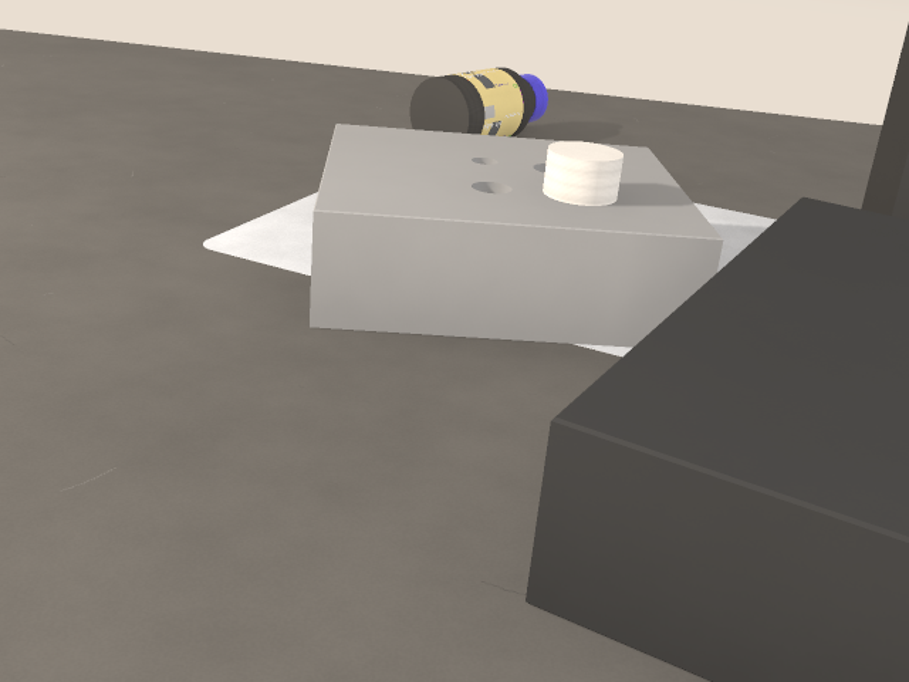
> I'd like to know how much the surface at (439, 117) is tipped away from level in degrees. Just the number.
90
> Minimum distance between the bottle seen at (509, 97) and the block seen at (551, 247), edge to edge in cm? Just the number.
12
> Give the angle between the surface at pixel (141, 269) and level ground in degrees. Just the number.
0
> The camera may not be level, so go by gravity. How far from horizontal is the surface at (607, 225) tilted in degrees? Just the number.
2
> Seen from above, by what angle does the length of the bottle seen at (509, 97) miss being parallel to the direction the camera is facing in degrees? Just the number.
36
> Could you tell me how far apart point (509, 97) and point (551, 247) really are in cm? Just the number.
28
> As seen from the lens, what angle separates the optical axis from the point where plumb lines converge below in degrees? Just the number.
66
